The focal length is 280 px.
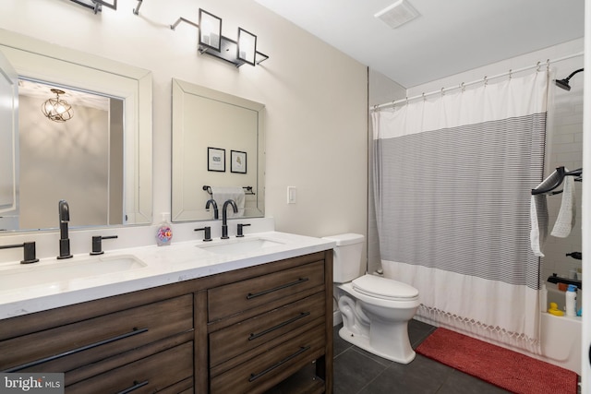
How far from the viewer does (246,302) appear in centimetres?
119

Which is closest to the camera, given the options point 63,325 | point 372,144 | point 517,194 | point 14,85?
point 63,325

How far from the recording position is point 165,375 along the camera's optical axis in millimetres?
964

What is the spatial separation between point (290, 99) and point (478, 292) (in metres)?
2.09

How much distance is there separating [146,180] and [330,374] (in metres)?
1.46

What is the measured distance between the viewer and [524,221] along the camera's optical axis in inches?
79.0

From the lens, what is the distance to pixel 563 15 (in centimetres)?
208

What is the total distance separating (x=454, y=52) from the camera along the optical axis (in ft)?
8.54

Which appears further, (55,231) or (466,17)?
(466,17)

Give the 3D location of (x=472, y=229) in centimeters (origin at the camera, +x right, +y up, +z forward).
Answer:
(139, -25, 222)

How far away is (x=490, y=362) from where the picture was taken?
192 centimetres

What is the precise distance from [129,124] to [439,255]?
2413 millimetres

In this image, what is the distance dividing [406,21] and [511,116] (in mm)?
1041

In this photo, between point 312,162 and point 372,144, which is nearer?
point 312,162

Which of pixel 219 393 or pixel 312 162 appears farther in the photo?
pixel 312 162

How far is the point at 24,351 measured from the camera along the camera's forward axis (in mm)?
733

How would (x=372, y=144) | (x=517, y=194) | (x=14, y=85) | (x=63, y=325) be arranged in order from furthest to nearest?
1. (x=372, y=144)
2. (x=517, y=194)
3. (x=14, y=85)
4. (x=63, y=325)

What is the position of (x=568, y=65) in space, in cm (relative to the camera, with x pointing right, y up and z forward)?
(238, 115, 246)

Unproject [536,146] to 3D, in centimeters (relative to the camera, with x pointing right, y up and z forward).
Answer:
(165, 35, 193)

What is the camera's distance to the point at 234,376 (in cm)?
114

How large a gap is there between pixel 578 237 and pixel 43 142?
11.9 ft

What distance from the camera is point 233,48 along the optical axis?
1733mm

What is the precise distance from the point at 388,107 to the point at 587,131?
9.04 ft
